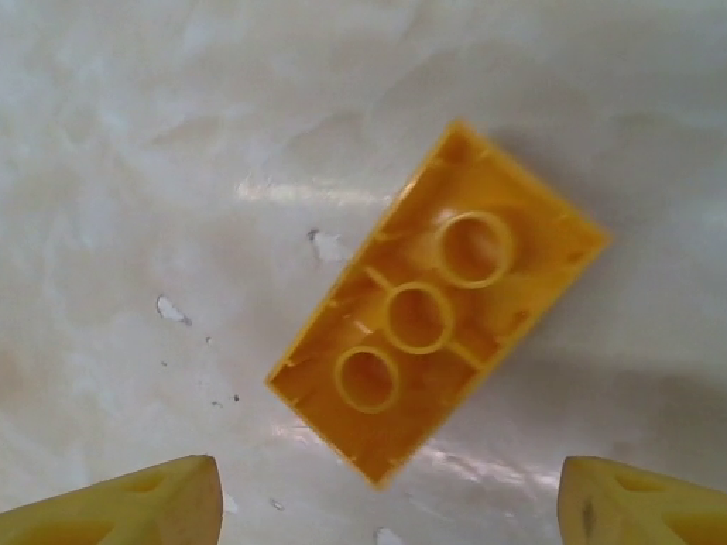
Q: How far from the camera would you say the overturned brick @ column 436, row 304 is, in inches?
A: Its depth is about 4.0in.
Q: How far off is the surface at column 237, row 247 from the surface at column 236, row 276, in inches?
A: ~0.3in
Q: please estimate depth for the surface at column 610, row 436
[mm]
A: Roughly 110mm.
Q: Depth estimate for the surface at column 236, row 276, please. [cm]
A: The camera is 14.0cm from the surface at column 236, row 276.
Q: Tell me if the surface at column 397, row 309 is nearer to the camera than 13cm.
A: yes
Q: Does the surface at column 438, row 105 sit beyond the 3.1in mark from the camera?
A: yes
